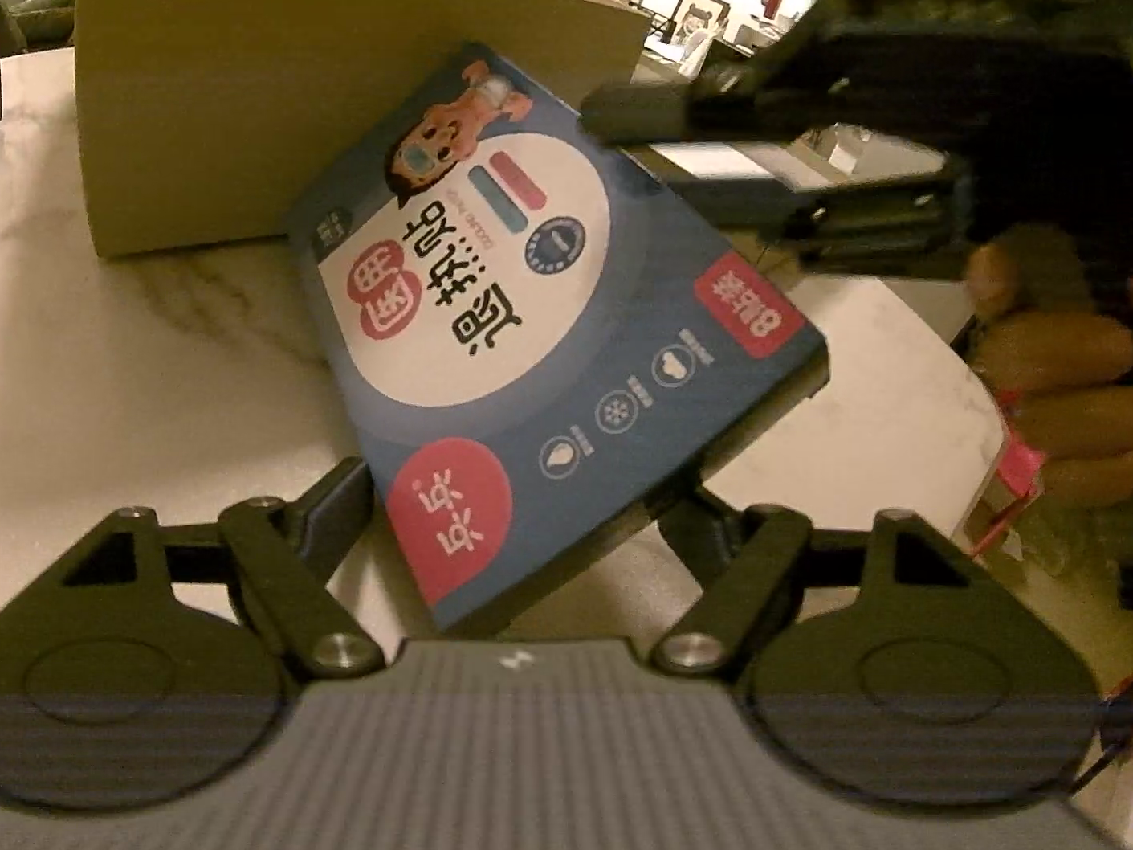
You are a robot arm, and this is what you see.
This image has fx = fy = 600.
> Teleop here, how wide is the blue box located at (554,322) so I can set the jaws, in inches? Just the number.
4.0
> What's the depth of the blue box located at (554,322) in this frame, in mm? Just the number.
138
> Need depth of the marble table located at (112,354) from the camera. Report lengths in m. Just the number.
0.180
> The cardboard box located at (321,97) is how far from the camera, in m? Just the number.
0.198
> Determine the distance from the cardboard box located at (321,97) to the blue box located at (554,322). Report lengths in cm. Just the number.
13.2
